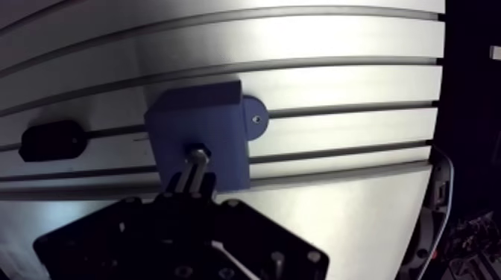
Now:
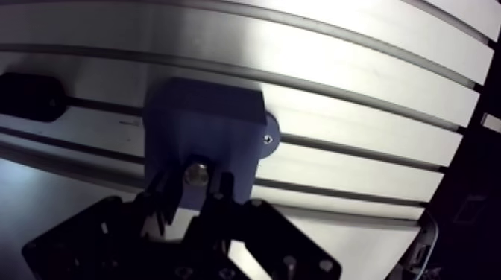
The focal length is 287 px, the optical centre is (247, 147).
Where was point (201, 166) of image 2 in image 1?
[199, 150]
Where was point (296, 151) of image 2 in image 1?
[287, 123]
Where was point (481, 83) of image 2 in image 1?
[444, 11]
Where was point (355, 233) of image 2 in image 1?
[368, 185]
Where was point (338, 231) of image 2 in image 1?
[351, 186]
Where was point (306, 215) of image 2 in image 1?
[315, 179]
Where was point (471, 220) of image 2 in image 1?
out of view
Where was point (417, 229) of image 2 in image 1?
[429, 168]
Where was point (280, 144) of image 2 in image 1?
[270, 120]
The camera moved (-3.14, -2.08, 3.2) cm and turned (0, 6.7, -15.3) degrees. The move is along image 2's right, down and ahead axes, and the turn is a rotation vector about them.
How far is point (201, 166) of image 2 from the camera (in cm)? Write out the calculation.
In image 1: (199, 150)
Lens distortion: small
With the camera's turn undone = (199, 150) rotated by (0, -6.7, 15.3) degrees = (165, 132)
Parallax in x = 165 - 201 = -36 px
Pixels from centre = 165 - 247 = -82 px
Depth = (focal length × move right - pixels from centre × move ahead) / parallax = (287 × (-3.14) - (-82) × 3.2) / (-36) = (-901.18 - (-262.4)) / (-36) = -638.78 / (-36) = 17.7 cm
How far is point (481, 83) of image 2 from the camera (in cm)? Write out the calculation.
In image 1: (444, 11)
Lens distortion: too large to triangulate
Depth by eye ≈ 21.6 cm
